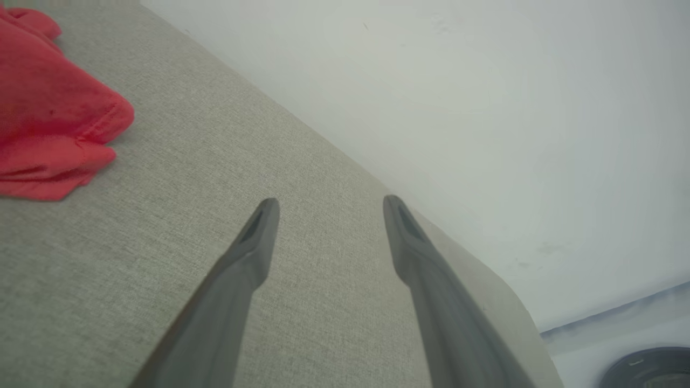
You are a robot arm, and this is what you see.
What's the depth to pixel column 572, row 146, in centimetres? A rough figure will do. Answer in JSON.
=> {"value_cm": 61}
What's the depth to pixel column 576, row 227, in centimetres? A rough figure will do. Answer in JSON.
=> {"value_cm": 75}
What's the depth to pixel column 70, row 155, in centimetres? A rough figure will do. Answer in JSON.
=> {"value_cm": 15}
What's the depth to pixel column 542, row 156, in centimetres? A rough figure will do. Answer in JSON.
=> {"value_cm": 63}
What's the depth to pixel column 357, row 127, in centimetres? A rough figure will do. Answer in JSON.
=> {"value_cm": 61}
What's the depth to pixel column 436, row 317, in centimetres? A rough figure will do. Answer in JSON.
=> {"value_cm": 6}
